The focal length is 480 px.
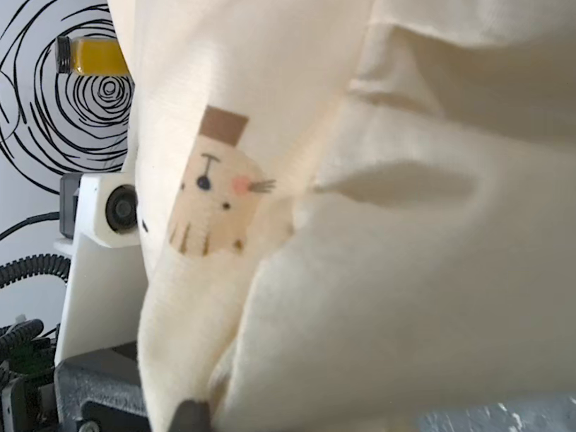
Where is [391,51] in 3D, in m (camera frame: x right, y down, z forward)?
(0.016, -0.024, 0.074)

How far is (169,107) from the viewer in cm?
10.5

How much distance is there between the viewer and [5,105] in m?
0.620

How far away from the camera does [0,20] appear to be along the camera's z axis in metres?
0.582

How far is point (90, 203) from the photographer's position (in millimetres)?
189

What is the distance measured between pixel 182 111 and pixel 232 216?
0.025 metres

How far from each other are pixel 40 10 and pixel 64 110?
13.7 cm

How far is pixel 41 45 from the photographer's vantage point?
2.028 ft

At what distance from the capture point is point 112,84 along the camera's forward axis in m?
0.685

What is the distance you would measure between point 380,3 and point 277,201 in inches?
1.43

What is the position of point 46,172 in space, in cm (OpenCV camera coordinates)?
(-36.9, -6.3, 67.8)

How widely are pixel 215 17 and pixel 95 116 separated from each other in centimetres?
66.8

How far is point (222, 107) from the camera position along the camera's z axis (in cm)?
9.1

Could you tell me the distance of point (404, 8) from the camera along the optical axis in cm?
7.2

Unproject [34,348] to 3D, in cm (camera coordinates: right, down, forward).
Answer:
(-10.8, 5.1, 19.6)

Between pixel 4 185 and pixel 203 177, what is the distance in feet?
2.271

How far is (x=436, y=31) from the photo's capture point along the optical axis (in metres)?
0.070
